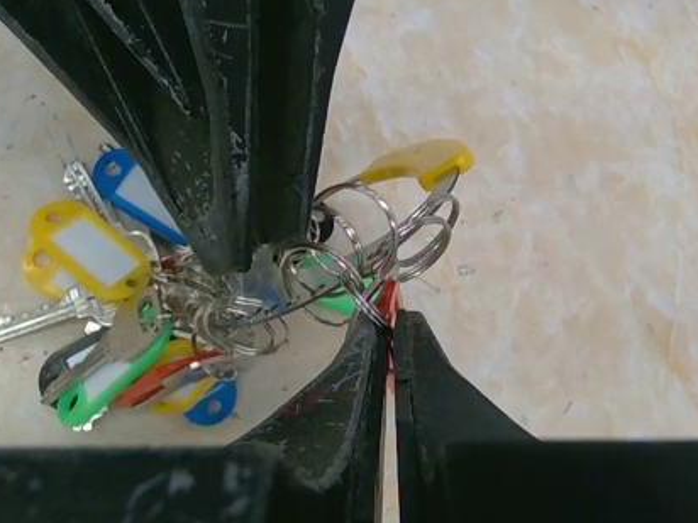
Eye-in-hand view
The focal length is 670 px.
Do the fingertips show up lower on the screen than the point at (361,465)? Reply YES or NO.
NO
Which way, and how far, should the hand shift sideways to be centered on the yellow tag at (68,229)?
left by 11.8 cm
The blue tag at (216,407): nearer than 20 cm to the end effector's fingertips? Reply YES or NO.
YES
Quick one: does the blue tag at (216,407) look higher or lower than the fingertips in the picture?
lower
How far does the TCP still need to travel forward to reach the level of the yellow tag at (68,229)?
7.1 cm
